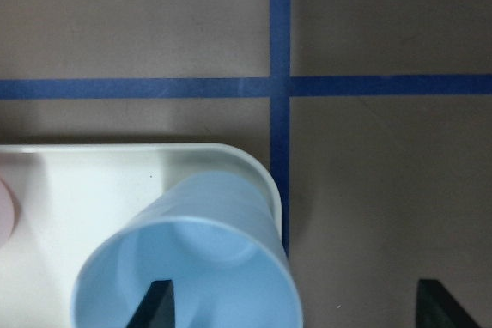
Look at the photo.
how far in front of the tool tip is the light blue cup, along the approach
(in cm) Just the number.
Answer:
5
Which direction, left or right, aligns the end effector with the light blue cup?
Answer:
left
